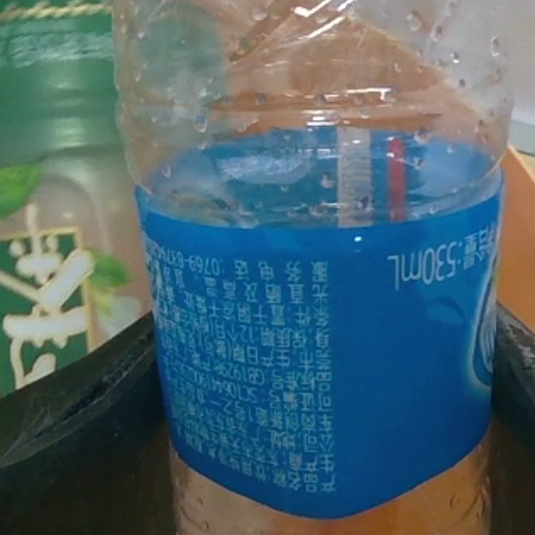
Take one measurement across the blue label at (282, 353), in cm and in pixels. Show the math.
Physical size ≈ 4.7 cm
Opposite edges: (159, 360), (494, 342)
Size in pixels = √((494 − 159)² + (360 − 342)²) = 335 px
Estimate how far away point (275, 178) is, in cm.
8.8
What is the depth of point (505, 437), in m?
0.107
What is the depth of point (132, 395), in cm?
9.8
